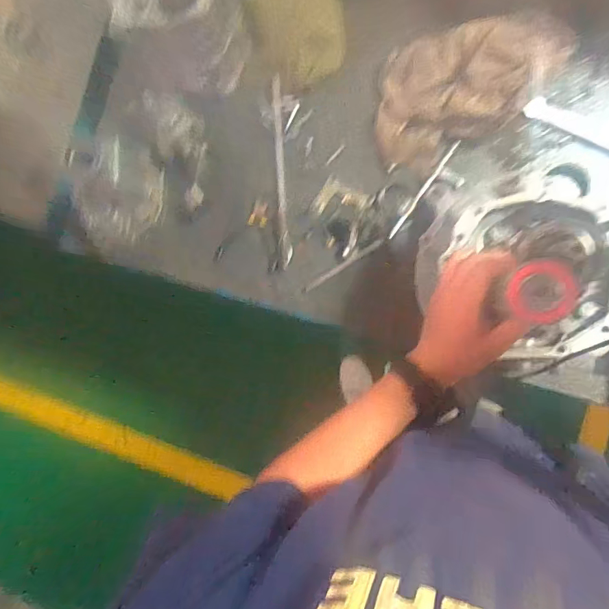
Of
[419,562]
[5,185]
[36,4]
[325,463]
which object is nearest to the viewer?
[419,562]

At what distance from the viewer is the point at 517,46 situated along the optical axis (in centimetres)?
66.6

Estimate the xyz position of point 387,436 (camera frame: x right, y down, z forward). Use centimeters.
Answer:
(8.4, 13.3, 41.7)

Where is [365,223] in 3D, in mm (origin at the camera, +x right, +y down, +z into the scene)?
(109, -142, 732)

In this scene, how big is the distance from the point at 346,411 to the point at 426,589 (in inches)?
8.00

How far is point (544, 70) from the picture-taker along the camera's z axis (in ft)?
2.28

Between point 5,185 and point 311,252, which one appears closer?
point 311,252

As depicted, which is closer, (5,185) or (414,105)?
(414,105)

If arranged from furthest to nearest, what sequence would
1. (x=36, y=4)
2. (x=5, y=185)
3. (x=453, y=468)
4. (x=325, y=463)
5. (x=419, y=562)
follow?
1. (x=5, y=185)
2. (x=36, y=4)
3. (x=325, y=463)
4. (x=453, y=468)
5. (x=419, y=562)

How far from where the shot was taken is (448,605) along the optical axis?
241mm

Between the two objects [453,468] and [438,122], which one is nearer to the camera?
[453,468]

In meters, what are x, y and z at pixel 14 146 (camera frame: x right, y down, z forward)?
(-0.602, -0.328, 0.859)

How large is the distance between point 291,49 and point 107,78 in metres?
0.34

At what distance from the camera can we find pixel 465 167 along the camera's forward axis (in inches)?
29.23

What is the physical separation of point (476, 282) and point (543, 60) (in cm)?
52.7

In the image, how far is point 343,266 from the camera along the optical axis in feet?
2.46

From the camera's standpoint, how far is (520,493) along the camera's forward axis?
33.1 cm

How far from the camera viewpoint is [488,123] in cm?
70.7

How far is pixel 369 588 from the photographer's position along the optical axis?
25.0 centimetres

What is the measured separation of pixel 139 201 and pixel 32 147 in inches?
12.93

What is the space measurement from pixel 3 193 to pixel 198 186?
0.44 m

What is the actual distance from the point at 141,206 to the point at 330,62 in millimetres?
433

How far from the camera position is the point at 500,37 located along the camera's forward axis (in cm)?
67.0
